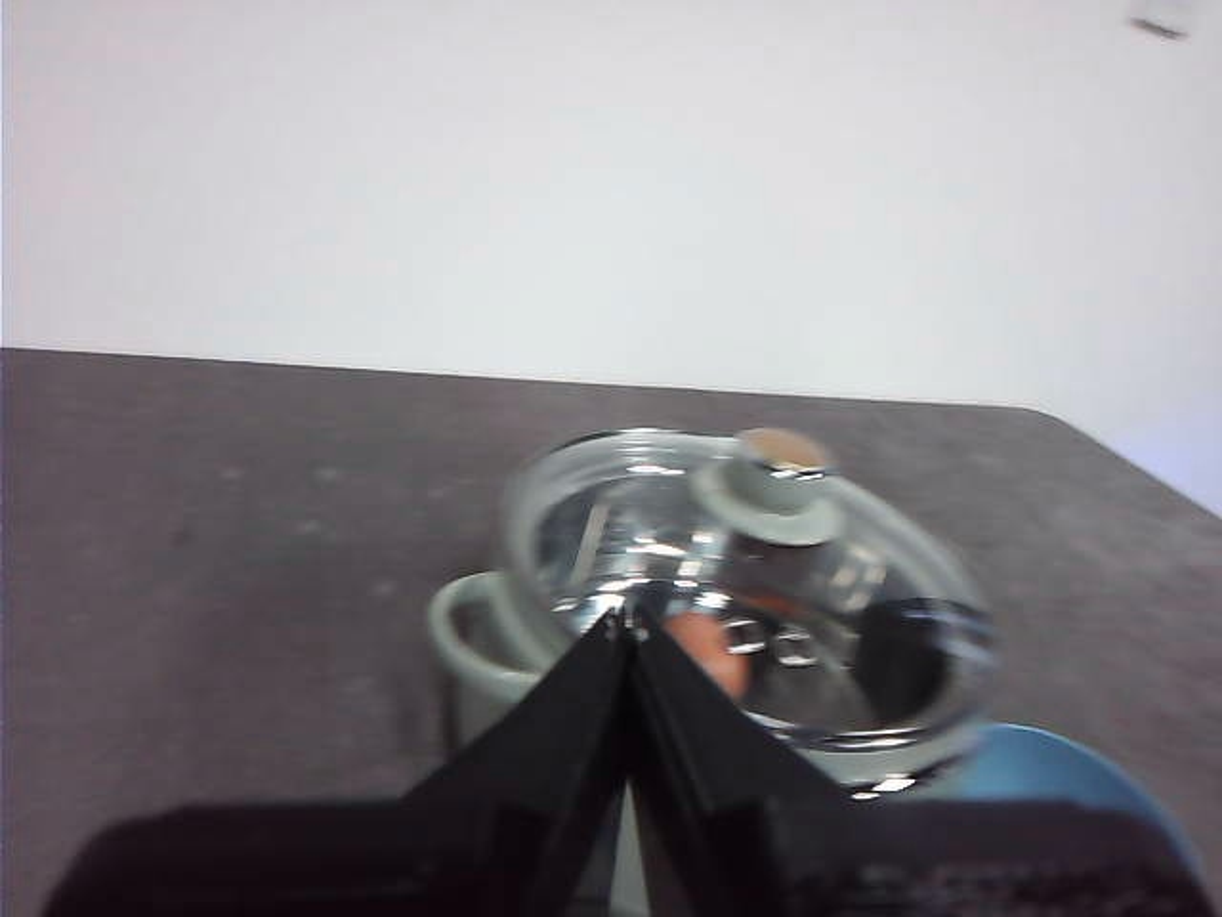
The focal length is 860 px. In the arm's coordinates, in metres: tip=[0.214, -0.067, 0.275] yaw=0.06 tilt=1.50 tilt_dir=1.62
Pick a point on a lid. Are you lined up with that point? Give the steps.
Lid: at (833, 619)
Spot straight below the gripper: below the image
Gap right in the image ≈ 0.161 m
Gap up in the image ≈ 0.300 m
Image right, in the arm's axes = (cos(yaw), sin(yaw)) = (cos(0.06), sin(0.06)) = (0.998, 0.060)
Image up, in the arm's axes = (-sin(yaw), cos(yaw)) = (-0.060, 0.998)
Move = gap right × image right + gap up × image up = 0.161 × (0.998, 0.060) + 0.300 × (-0.060, 0.998) = (0.143, 0.309) m
New position = tip + move = (0.214, -0.067) + (0.143, 0.309) = (0.357, 0.242) m
Length of the move = √(0.143² + 0.309²) = 0.340 m
Lined up (within 0.02 m)? 0.340 ≥ 0.02, so no
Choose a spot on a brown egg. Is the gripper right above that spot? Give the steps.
Brown egg: at (697, 631)
Spot straight below the gripper: below the image
Gap right in the image ≈ 0.079 m
Gap up in the image ≈ 0.266 m
Image right, in the arm's axes = (cos(yaw), sin(yaw)) = (cos(0.06), sin(0.06)) = (0.998, 0.060)
Image up, in the arm's axes = (-sin(yaw), cos(yaw)) = (-0.060, 0.998)
Move = gap right × image right + gap up × image up = 0.079 × (0.998, 0.060) + 0.266 × (-0.060, 0.998) = (0.063, 0.270) m
New position = tip + move = (0.214, -0.067) + (0.063, 0.270) = (0.277, 0.203) m
Length of the move = √(0.063² + 0.270²) = 0.277 m
Lined up (within 0.02 m)? 0.277 ≥ 0.02, so no
